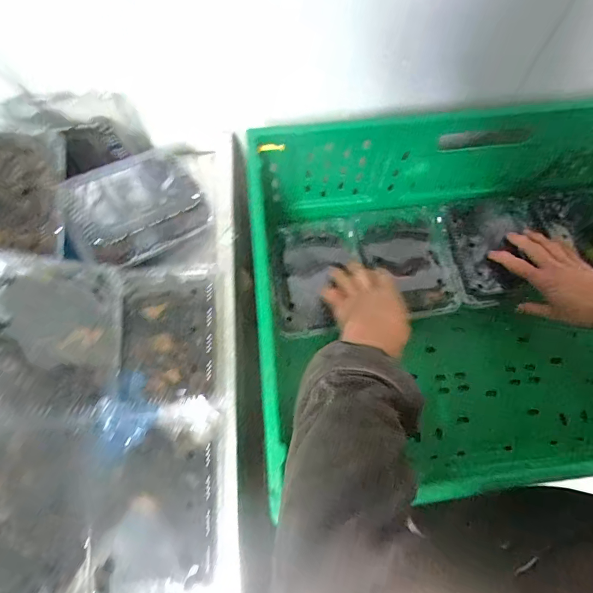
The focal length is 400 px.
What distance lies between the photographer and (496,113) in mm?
459

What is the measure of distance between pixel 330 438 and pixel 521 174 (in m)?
0.541

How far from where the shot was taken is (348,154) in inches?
19.63

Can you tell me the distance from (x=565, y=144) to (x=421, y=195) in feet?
0.663

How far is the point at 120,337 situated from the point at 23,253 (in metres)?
0.137

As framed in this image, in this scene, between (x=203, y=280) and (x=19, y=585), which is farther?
(x=203, y=280)

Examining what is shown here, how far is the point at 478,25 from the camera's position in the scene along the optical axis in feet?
1.494

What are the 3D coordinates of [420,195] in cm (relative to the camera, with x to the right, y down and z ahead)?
(18.8, -15.3, 60.0)

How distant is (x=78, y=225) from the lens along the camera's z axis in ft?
1.480

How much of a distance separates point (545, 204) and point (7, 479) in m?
0.807

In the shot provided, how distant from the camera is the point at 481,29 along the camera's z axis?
1.525ft

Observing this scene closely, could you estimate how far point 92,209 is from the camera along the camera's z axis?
456mm

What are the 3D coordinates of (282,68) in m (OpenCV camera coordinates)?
(-0.022, -0.347, 0.604)

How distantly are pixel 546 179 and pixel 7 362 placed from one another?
742mm

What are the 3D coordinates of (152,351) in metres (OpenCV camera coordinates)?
(-0.159, 0.060, 0.436)

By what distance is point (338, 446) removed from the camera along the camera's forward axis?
0.240 m

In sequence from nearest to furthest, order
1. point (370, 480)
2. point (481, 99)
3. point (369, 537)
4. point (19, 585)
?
point (369, 537), point (370, 480), point (19, 585), point (481, 99)

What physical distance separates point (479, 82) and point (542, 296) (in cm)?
34.5

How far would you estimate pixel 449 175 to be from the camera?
0.564 meters

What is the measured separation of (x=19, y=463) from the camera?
37.9 centimetres

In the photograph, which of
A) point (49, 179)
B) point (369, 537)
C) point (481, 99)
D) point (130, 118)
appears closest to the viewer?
point (369, 537)

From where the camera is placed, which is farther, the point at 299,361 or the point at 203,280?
the point at 299,361
